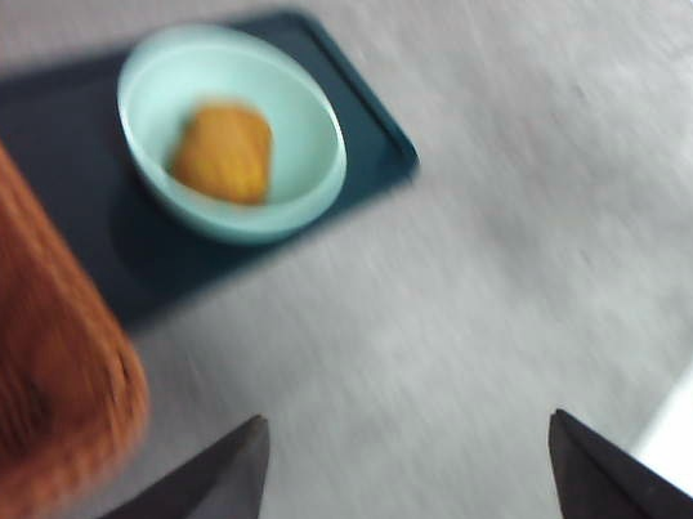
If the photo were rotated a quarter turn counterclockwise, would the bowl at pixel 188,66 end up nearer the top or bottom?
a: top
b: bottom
b
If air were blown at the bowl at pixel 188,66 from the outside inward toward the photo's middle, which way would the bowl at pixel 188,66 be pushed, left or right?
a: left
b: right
b
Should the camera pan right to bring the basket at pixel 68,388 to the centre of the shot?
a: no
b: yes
a
